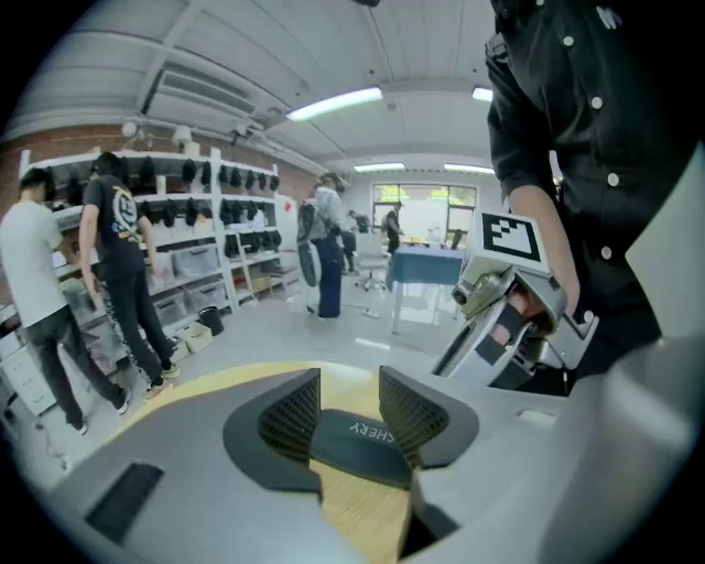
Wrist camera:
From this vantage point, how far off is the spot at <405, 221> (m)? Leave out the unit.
4.65

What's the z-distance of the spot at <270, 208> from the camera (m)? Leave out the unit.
2.40

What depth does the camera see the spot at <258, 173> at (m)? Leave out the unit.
1.95

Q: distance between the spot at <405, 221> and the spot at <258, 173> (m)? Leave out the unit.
4.01

